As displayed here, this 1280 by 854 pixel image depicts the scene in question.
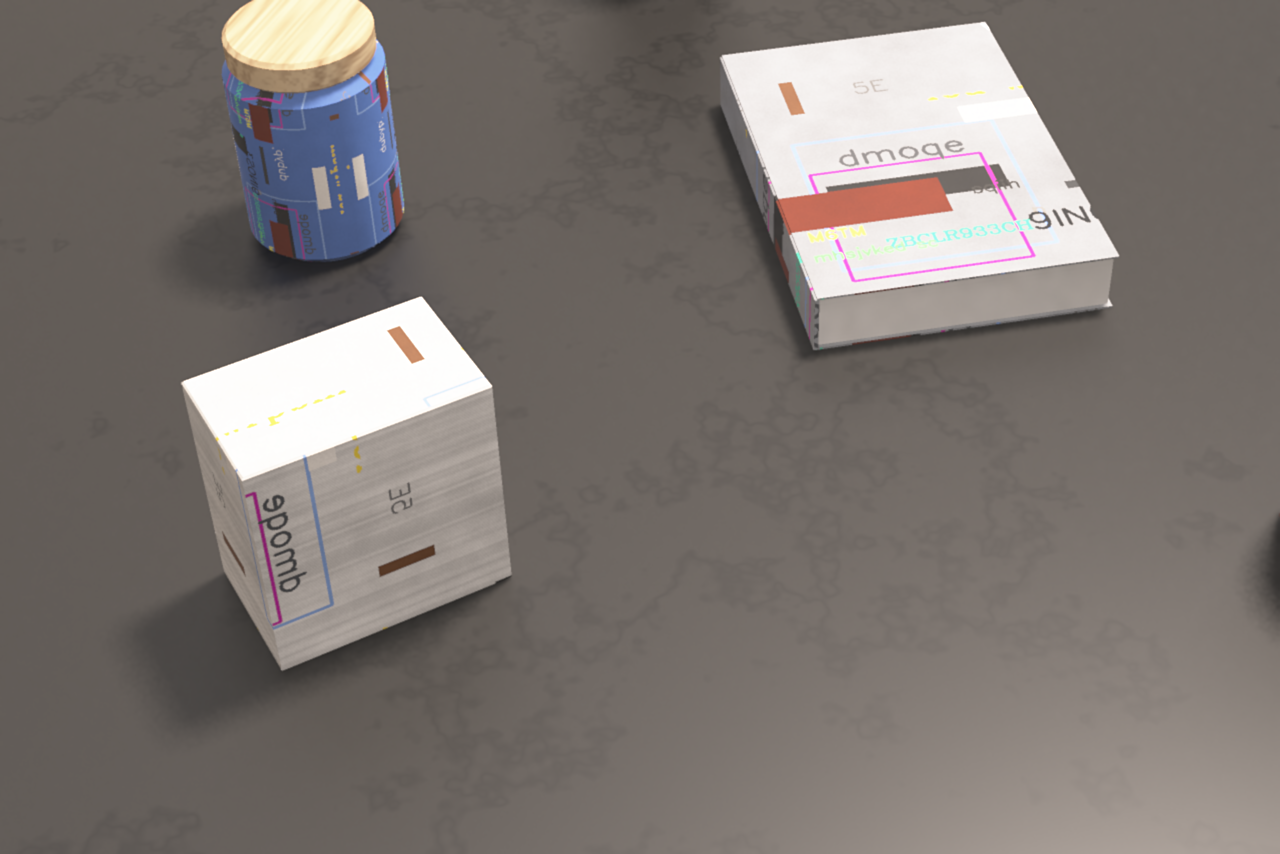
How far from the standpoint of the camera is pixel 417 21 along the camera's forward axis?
1.156 meters

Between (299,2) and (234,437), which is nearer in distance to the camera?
(234,437)

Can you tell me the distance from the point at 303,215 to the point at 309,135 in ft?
0.142

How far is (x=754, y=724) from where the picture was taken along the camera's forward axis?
788mm

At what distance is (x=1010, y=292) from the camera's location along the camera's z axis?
944 mm

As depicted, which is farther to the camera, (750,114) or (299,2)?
(750,114)

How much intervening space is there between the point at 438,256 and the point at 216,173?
0.436ft

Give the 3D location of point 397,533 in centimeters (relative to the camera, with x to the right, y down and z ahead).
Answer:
(-8.9, 3.9, 80.2)

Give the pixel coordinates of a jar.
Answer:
(312, 127)

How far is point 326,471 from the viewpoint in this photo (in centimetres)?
76.6

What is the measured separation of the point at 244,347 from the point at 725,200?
0.771 feet

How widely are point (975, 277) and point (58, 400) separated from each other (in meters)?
0.394

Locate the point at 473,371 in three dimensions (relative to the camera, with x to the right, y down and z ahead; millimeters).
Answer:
(-60, -20, 787)

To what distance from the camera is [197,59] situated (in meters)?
1.135

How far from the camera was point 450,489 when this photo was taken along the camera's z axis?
2.631 feet

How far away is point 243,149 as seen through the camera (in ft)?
3.181

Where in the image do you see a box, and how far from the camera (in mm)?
[352,479], 775 mm

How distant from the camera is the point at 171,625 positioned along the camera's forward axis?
834 millimetres

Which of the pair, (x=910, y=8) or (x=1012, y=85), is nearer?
(x=1012, y=85)
